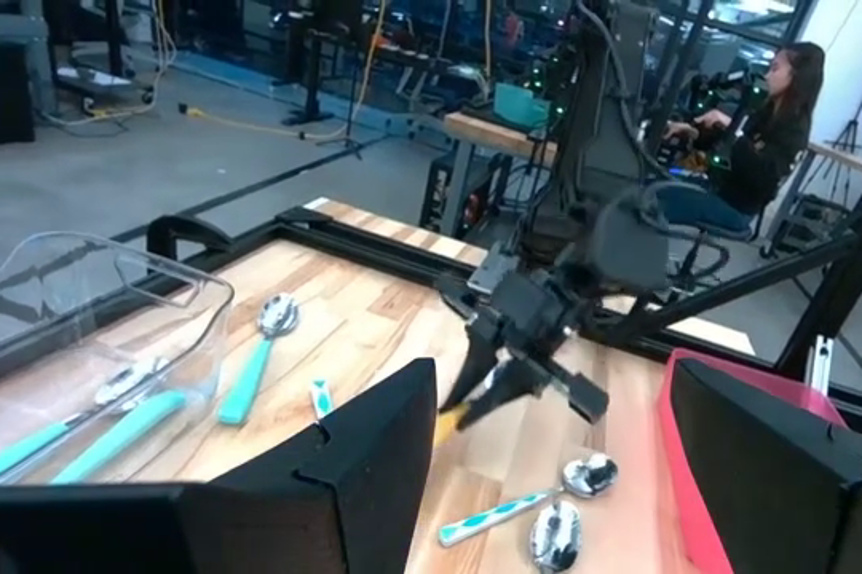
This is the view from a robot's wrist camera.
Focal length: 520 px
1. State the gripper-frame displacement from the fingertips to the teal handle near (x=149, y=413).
left by 11.5 inches / down by 6.7 inches / forward by 9.7 inches
